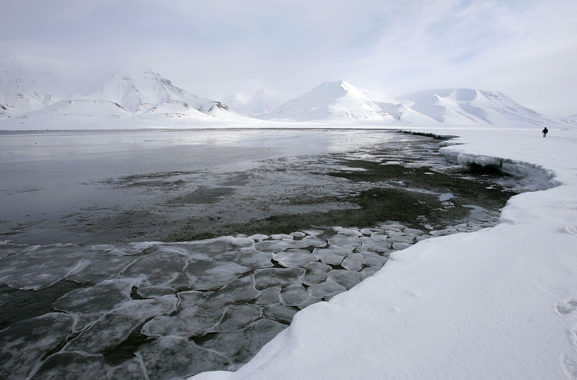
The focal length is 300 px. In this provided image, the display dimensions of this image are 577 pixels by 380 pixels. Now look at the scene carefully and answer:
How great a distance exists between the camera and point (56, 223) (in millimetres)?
5453

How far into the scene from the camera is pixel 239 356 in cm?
233

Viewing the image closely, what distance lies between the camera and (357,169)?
11.5 metres

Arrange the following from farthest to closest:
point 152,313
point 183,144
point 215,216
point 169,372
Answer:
point 183,144, point 215,216, point 152,313, point 169,372

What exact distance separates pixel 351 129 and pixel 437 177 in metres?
69.3

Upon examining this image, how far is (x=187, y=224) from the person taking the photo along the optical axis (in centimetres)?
544

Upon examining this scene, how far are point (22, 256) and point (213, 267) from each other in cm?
273

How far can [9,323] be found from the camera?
2736 mm

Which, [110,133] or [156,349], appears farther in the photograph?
[110,133]

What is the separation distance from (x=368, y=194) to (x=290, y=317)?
5229 millimetres

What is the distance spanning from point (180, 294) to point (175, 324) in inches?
20.2

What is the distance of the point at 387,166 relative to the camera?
470 inches

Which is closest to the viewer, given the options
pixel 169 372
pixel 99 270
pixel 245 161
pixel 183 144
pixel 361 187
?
pixel 169 372

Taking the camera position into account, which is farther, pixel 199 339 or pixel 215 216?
pixel 215 216

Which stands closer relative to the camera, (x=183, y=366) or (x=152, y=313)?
(x=183, y=366)

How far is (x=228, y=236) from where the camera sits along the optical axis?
189 inches

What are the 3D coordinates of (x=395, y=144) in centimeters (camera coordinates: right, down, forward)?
(868, -365, 2395)

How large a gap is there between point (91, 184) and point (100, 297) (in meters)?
6.88

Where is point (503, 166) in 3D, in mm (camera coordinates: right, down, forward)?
(7381, -818, 10180)

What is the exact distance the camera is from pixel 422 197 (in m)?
7.14

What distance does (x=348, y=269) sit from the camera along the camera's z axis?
12.1 ft

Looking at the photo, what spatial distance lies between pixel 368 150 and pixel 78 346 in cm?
1821

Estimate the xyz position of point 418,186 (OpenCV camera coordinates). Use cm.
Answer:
(368, -10, 838)
